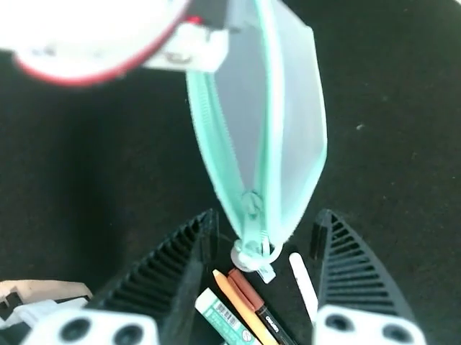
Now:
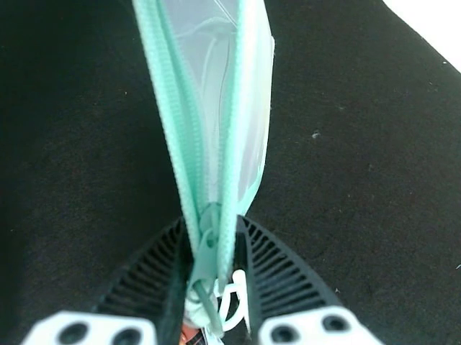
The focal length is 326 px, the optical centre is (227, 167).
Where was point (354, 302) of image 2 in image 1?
[396, 278]
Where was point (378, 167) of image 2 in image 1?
[422, 154]
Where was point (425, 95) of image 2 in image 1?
out of view
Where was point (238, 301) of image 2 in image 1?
[294, 279]
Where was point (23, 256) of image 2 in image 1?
[121, 244]
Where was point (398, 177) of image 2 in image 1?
[442, 163]
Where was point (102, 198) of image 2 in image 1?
[176, 195]
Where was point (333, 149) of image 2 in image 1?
[378, 140]
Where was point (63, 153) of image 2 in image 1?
[141, 159]
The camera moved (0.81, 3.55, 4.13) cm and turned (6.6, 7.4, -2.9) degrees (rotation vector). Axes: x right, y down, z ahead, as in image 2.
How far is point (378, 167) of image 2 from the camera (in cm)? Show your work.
Same point in image 1: (422, 154)
Lens distortion: small
Corrected for the turn = (422, 154) rotated by (-6.6, -7.4, 2.9) degrees = (369, 200)
Disparity in y = 200 - 167 = 33 px
Pixels from centre = 200 - 167 = 33 px
Depth = (focal length * move down - pixels from centre * move ahead) / disparity = (326 * 3.55 - 33 * 4.13) / 33 = (1157.3 - 136.29) / 33 = 1021.01 / 33 = 30.9 cm
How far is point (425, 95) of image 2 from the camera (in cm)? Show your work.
Same point in image 1: out of view, so can't triangulate
Estimated depth ~ 34.9 cm
